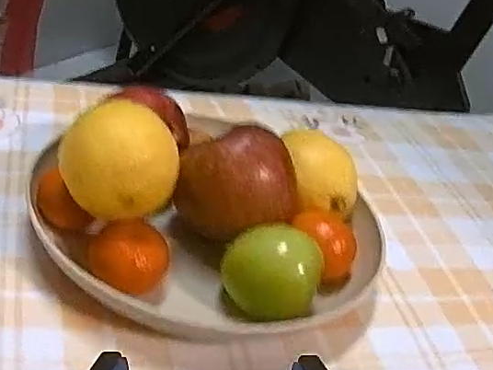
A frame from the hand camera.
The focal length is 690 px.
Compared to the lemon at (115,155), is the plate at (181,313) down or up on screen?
Down
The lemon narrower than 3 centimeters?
No
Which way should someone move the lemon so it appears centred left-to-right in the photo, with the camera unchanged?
Right
